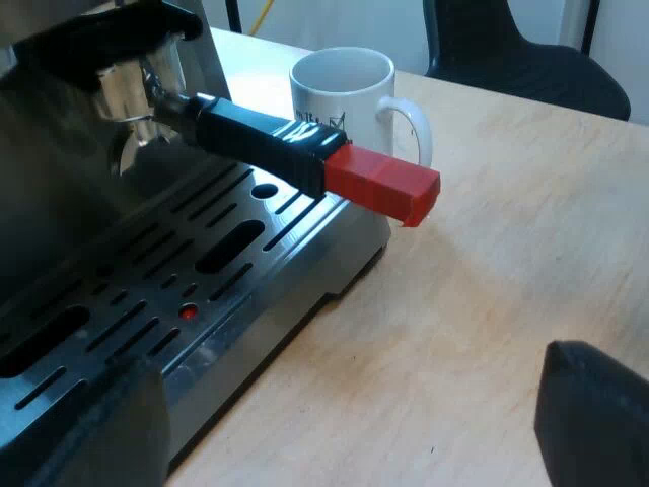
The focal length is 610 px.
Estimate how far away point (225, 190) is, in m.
0.427
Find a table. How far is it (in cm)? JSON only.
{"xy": [527, 264], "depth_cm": 43.7}
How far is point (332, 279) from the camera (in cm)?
39.1
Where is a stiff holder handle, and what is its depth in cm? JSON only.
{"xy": [269, 144], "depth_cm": 27.4}
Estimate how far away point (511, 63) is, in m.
1.037
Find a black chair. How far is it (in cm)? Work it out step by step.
Location: (517, 56)
Opposite edges: (426, 29), (603, 69)
Apparent size = sqrt((603 - 426)^2 + (69 - 29)^2) = 181 px
Real size: about 29.8 cm
Depth = focal length * real size / apparent size = 610 * 29.8 / 181 = 100.4 cm
